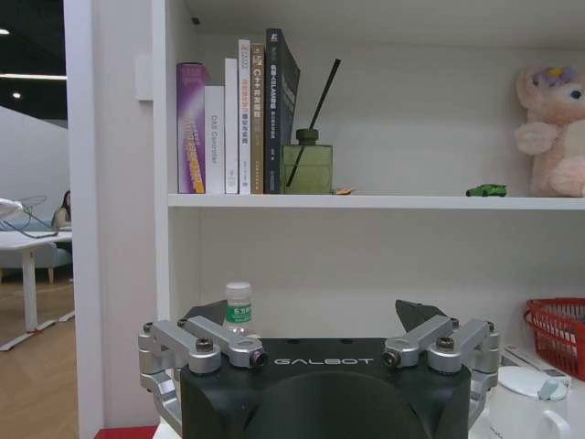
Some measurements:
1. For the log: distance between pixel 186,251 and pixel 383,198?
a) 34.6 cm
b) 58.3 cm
a)
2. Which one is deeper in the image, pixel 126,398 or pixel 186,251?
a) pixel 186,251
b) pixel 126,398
b)
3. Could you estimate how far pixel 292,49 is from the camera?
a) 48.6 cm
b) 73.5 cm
b)
